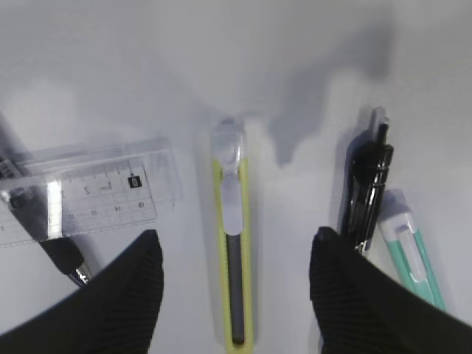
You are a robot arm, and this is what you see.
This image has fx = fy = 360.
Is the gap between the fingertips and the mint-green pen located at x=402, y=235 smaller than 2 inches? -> nope
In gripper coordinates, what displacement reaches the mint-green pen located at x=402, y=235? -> 2.9 inches to the right, 0.9 inches down, 1.2 inches forward
